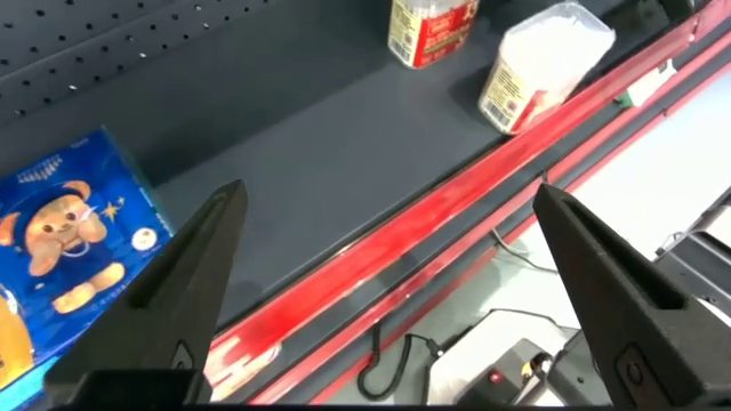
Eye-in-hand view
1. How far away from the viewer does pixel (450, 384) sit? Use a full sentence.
The distance from the camera to pixel (450, 384) comes out to 980mm.
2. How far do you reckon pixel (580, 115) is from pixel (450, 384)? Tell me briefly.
From pixel (580, 115) to pixel (450, 384) it is 808mm.
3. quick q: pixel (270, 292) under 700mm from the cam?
yes
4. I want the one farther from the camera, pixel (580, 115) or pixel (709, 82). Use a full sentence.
As for pixel (580, 115) and pixel (709, 82), the farther away is pixel (709, 82).
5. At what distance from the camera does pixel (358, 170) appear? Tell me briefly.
The picture puts pixel (358, 170) at a depth of 348mm.
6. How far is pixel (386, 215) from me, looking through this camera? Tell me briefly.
The scene depth at pixel (386, 215) is 333mm.
